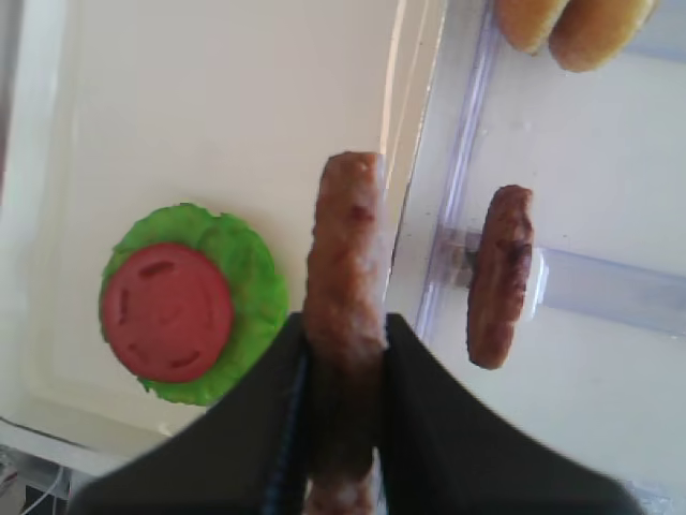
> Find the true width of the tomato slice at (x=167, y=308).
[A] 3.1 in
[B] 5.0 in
[A] 3.1 in
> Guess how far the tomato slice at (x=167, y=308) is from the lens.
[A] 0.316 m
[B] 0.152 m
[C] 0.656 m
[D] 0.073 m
[A] 0.316 m
